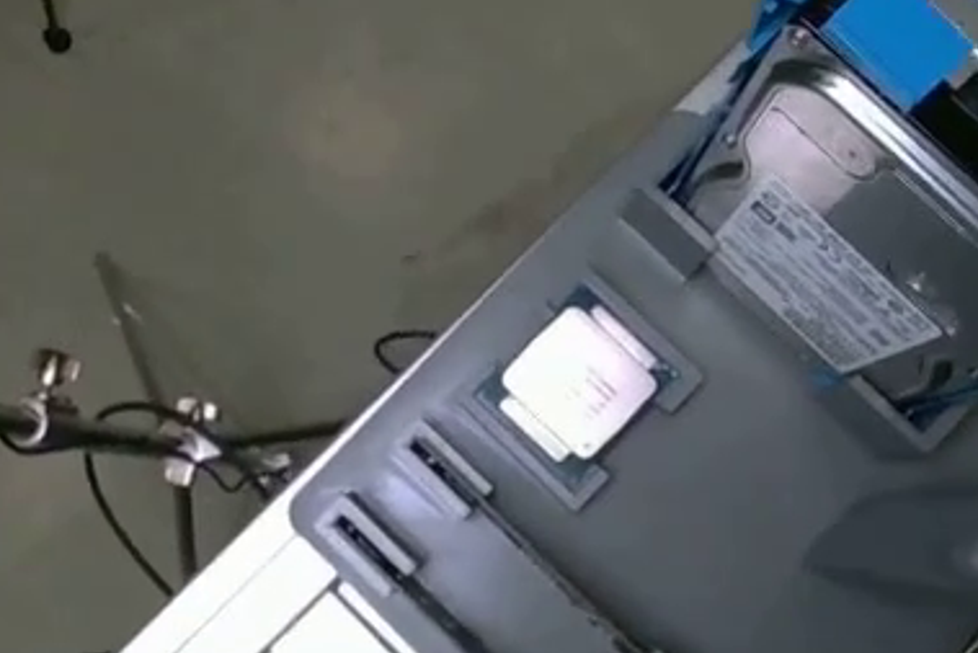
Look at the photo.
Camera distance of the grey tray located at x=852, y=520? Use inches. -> I'd estimate 13.5 inches.
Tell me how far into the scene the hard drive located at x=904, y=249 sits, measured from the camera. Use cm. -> About 24.5 centimeters from the camera.
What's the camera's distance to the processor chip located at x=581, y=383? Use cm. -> That's 34.8 centimeters.
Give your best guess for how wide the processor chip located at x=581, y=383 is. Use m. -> It's about 0.044 meters across.
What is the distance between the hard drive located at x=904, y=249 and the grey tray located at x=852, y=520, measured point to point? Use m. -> Roughly 0.125 meters in a straight line.
